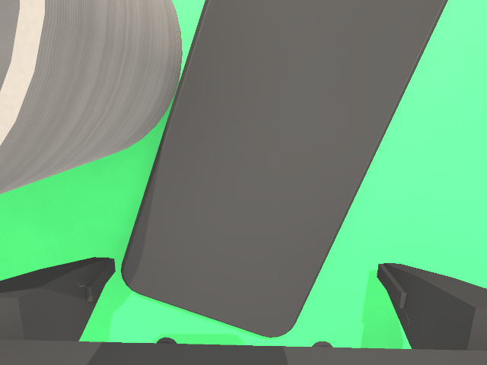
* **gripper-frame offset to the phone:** right by 8 mm, then up by 45 mm, then back by 1 mm
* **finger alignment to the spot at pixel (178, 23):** left by 23 mm, then up by 87 mm
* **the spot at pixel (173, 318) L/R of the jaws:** left
